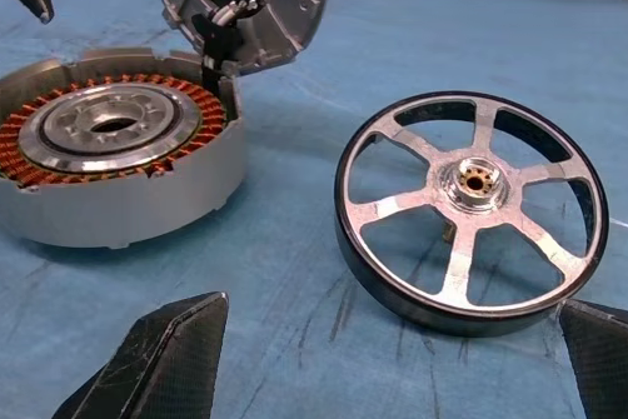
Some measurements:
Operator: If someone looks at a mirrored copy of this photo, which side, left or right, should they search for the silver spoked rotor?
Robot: left
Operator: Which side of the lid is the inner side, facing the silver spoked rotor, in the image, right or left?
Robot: right
